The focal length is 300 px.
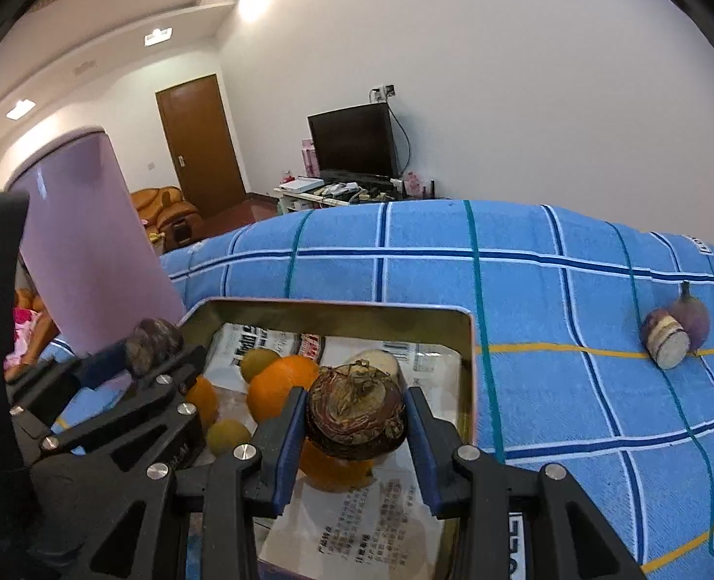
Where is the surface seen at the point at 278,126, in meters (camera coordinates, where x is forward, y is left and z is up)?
(2.581, 0.759, 1.635)

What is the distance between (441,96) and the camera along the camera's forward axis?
4.012ft

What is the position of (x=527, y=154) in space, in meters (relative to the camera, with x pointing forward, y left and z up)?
(1.046, -0.725, 0.600)

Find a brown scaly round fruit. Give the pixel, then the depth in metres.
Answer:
(356, 406), 0.099 metres

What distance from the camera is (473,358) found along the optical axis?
0.13m

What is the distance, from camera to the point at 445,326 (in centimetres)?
17.5

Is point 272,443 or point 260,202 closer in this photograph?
point 272,443

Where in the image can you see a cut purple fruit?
[675,325]

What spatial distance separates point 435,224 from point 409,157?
1530 millimetres

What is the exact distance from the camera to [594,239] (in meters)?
0.21

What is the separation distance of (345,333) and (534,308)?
5.74 inches

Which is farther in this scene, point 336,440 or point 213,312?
point 213,312

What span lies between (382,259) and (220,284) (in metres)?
0.17

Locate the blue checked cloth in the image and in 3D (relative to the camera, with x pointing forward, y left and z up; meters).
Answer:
(545, 284), at (0.207, -0.151, 0.007)

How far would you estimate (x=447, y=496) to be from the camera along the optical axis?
0.06 m

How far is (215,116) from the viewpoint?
3366mm

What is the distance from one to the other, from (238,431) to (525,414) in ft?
0.55

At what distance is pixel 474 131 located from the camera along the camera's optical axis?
119.1 centimetres

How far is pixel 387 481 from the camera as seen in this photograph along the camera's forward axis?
0.422 feet

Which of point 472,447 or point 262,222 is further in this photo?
point 262,222
